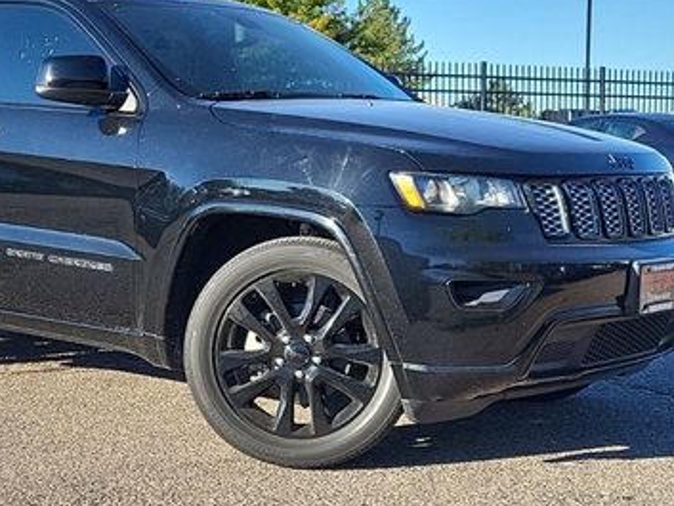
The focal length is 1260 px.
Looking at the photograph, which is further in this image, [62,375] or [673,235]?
[62,375]

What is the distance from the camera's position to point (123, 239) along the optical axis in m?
4.77

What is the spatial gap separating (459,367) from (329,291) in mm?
549

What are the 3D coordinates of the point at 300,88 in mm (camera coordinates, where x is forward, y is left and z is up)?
(5317, 154, 690)

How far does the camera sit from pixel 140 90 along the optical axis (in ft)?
15.8

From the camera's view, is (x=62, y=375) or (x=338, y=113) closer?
(x=338, y=113)

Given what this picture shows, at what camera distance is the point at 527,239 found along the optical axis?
13.9 ft

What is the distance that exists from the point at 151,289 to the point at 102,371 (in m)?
1.63

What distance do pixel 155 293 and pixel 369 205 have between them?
969 millimetres

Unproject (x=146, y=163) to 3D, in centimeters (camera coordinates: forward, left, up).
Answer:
(470, 72, 34)

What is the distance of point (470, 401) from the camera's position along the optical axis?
432 cm

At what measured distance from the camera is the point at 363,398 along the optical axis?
442 centimetres

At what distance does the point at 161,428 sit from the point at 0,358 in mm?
1799

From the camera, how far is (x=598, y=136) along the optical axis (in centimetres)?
510

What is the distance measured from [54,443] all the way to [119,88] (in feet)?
4.58

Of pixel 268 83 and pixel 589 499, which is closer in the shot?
pixel 589 499

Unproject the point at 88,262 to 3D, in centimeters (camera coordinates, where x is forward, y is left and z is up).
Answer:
(485, 97, -4)

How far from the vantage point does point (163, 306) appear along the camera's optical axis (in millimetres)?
4690

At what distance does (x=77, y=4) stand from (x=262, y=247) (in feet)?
4.75

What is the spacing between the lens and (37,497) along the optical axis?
4.11 m

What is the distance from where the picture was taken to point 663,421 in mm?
5425
